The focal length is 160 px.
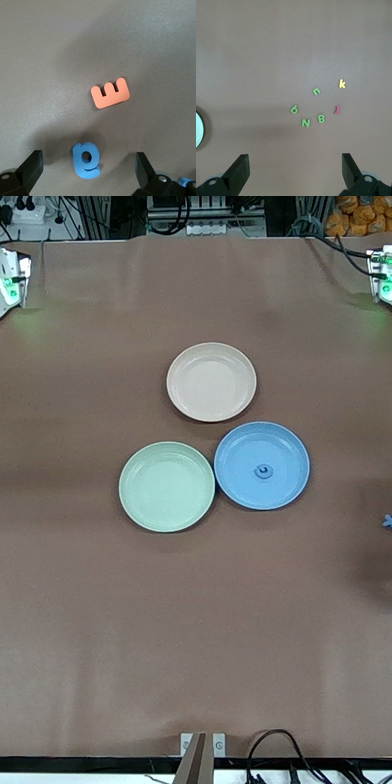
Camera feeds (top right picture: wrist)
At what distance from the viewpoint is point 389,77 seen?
1.977 feet

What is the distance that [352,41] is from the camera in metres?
0.599

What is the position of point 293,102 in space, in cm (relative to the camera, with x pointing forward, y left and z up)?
(62.5, 0.3, -1.9)

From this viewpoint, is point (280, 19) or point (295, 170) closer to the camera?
point (280, 19)

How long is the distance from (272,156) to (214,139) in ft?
0.783

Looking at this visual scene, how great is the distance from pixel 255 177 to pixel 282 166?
119mm

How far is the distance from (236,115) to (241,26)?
0.340 meters

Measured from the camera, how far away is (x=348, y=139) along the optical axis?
2.056ft

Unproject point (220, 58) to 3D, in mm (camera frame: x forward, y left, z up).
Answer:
(625, 279, 151)

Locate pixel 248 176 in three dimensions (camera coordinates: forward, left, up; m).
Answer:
(0.153, 0.043, -0.074)

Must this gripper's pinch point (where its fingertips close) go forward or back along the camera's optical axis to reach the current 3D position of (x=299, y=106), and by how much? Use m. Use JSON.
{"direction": "forward", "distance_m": 0.461}

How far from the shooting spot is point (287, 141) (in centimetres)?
63.7

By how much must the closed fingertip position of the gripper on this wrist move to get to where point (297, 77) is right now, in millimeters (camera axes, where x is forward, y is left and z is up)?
(454, -11, 139)

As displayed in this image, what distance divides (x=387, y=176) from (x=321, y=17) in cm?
70.3

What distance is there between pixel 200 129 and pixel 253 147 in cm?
21.2

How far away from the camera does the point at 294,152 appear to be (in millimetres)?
639

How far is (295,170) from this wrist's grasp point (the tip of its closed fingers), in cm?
53.4

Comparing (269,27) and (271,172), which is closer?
(269,27)

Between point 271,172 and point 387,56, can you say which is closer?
point 387,56

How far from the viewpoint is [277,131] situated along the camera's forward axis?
63.5 centimetres

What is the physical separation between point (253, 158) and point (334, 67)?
1.602 feet

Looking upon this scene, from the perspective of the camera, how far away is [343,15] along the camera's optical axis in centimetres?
59.4

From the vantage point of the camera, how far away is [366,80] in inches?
23.91

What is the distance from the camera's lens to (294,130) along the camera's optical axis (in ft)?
2.074

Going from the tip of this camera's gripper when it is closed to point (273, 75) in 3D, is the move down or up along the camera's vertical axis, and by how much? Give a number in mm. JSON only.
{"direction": "up", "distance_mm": 147}
